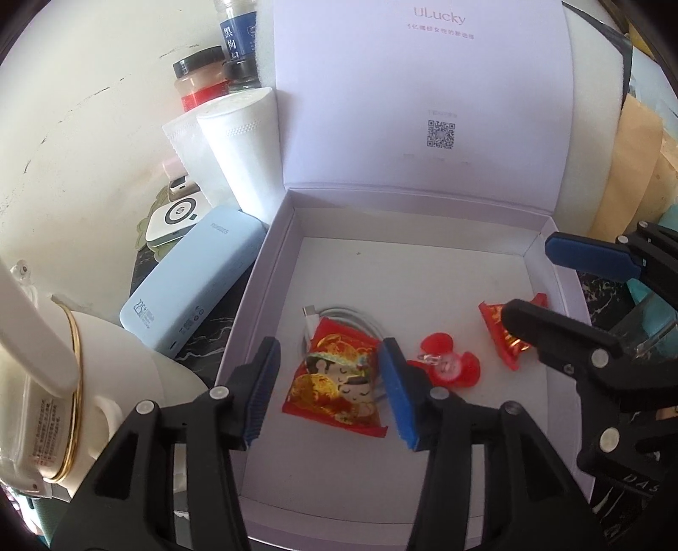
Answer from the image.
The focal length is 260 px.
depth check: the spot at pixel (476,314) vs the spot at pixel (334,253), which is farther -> the spot at pixel (334,253)
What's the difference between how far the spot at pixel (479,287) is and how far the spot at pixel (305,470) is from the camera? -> about 6cm
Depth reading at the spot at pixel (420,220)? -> about 19cm
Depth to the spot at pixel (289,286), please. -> about 20cm
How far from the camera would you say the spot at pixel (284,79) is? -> about 14cm
